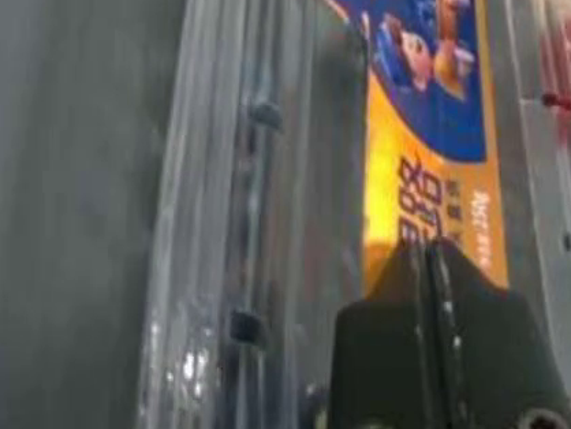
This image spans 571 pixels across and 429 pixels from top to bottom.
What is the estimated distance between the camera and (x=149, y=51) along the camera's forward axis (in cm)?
15.7

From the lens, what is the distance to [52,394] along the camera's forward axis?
113 millimetres

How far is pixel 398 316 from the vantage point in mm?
122

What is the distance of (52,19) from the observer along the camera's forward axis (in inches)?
5.47

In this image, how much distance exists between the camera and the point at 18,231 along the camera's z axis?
4.67 inches

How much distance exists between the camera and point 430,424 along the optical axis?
3.98 inches

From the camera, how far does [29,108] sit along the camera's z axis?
0.129 meters

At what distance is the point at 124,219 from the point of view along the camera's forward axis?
0.135 metres

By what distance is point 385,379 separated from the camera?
0.110m
